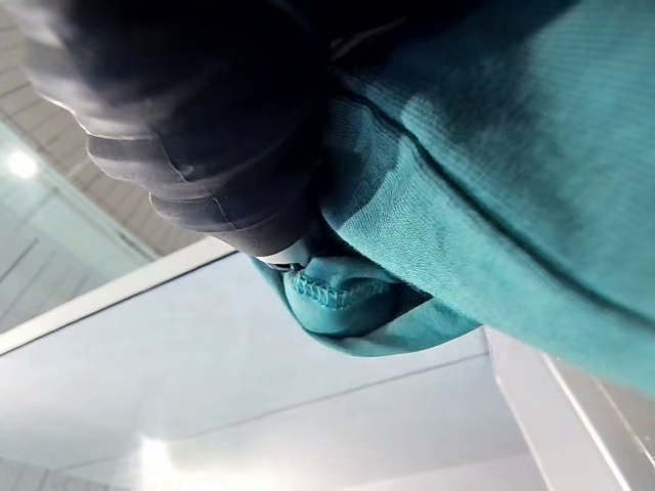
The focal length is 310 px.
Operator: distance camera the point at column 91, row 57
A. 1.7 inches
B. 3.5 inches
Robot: A. 1.7 inches
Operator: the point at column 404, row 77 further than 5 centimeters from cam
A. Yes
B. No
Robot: A. Yes
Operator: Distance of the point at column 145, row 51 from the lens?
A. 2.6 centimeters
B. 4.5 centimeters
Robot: B. 4.5 centimeters
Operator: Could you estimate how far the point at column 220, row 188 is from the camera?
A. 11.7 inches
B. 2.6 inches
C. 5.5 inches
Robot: B. 2.6 inches
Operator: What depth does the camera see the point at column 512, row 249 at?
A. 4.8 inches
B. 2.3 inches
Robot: B. 2.3 inches
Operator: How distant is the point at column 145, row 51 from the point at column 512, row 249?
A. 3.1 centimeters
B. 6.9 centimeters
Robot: B. 6.9 centimeters
